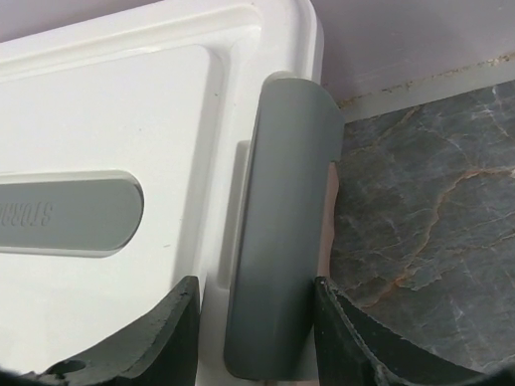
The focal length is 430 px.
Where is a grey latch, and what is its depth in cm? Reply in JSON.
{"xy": [295, 149], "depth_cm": 14.7}
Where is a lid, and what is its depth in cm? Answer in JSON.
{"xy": [68, 125], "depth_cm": 19.9}
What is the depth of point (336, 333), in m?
0.095
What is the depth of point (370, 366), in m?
0.073
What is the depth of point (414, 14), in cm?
26.2
